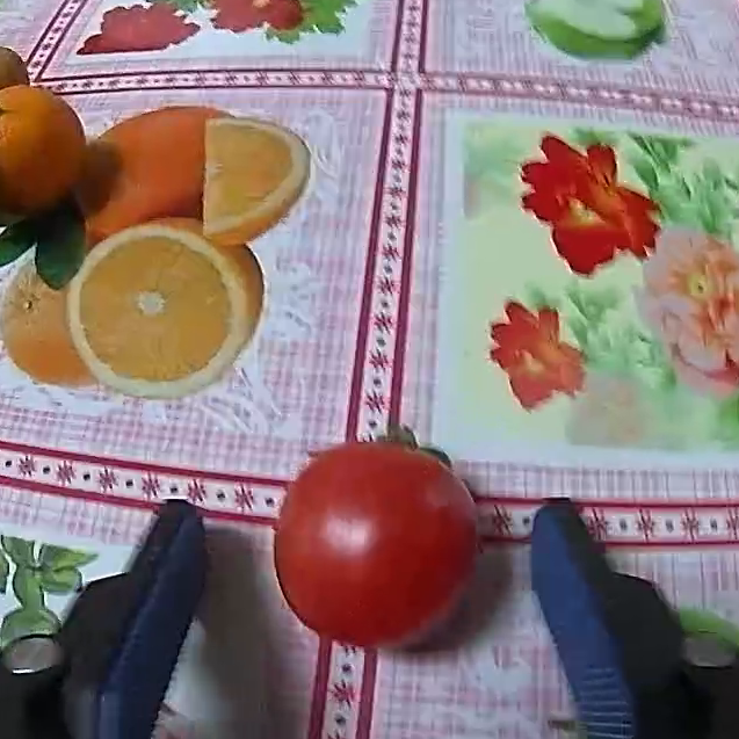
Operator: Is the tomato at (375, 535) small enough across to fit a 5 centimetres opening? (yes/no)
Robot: Yes.
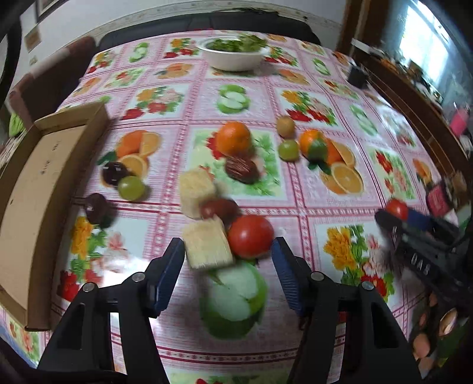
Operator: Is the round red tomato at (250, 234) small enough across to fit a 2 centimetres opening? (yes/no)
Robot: No.
